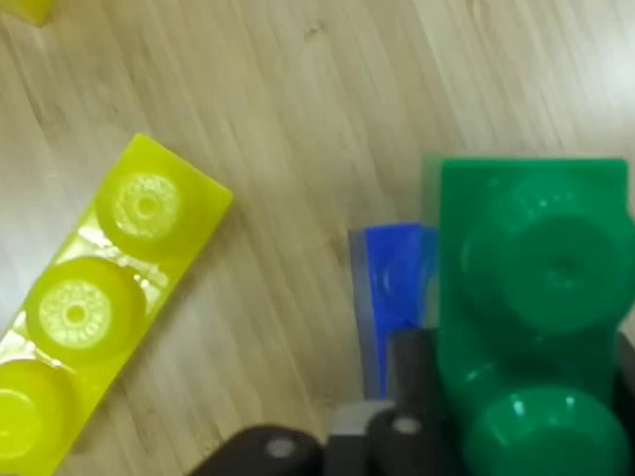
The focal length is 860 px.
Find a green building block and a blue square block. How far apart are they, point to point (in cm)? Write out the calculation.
Green building block: pixel (539, 238), depth: about 12.7 cm
Blue square block: pixel (388, 249), depth: about 23.1 cm
Offset across the image: about 1.9 cm
Depth offset = 23.1 - 12.7 = 10.4 cm
Straight-line distance = sqrt(offset across the image^2 + depth offset^2) = sqrt(1.9^2 + 10.4^2) = 10.6 cm
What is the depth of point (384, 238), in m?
0.233
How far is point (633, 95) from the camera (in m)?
0.285
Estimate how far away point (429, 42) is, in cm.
27.6
